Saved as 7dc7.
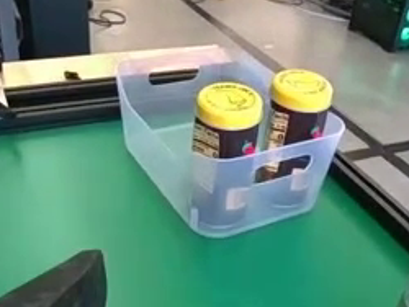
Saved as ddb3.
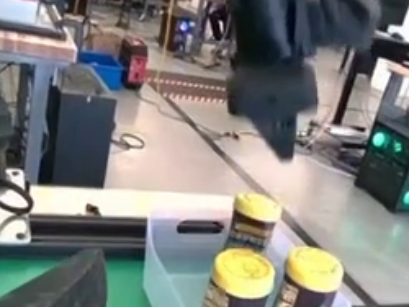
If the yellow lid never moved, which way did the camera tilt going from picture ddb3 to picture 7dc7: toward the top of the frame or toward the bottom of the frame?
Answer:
toward the bottom of the frame
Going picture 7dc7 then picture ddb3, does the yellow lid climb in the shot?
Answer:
no
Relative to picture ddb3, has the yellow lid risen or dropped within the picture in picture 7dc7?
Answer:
risen
